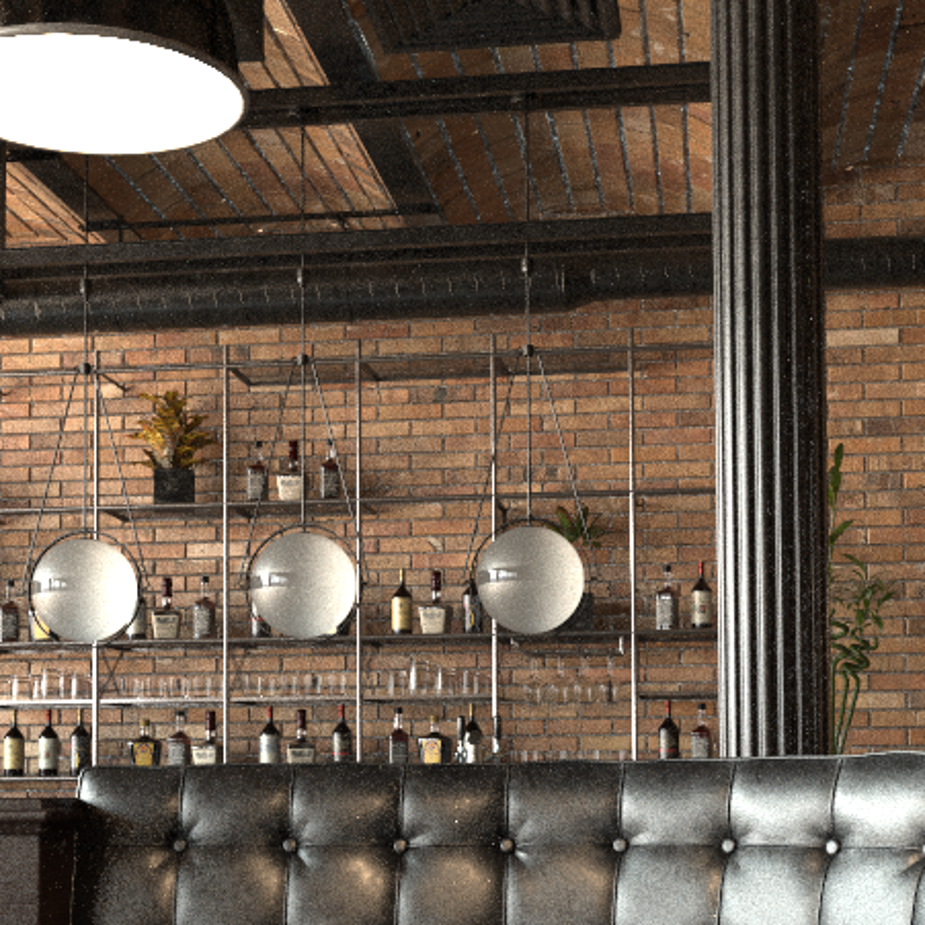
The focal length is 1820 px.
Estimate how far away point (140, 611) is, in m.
7.76
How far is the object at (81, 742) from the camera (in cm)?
780.6
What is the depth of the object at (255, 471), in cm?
774.9
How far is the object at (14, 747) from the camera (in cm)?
785.1
